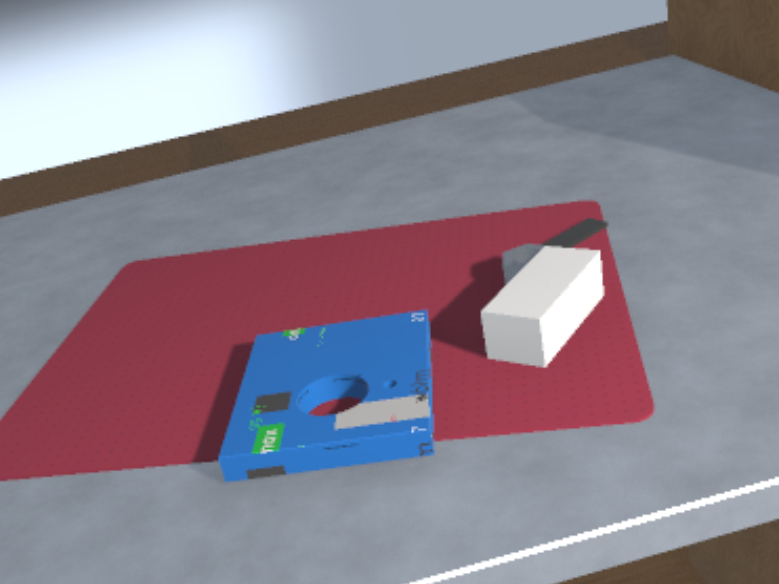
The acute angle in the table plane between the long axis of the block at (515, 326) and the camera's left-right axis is 57°.
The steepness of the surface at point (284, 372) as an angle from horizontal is 0°.
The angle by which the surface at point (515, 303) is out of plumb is 90°.
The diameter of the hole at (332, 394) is 0.047 metres.
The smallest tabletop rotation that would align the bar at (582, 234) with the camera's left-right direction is 40°.
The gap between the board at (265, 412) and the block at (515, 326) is 0.038 metres.
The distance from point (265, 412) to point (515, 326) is 0.170 metres.
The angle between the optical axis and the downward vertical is 64°.
